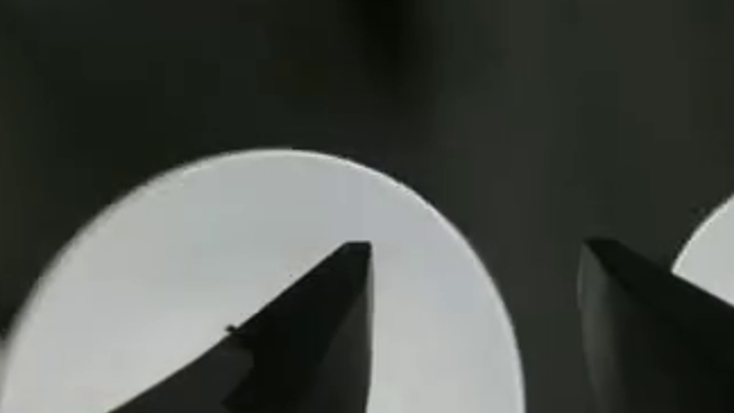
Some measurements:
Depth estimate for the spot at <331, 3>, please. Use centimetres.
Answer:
Its depth is about 38.9 centimetres.
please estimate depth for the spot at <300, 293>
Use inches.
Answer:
Close to 3.4 inches.
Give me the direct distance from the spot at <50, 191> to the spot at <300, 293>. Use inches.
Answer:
Roughly 12.6 inches.
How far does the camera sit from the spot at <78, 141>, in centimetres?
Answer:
About 38.0 centimetres from the camera.
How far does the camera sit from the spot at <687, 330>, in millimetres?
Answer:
The camera is 75 millimetres from the spot at <687, 330>.
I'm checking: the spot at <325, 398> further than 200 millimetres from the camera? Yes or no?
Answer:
No.
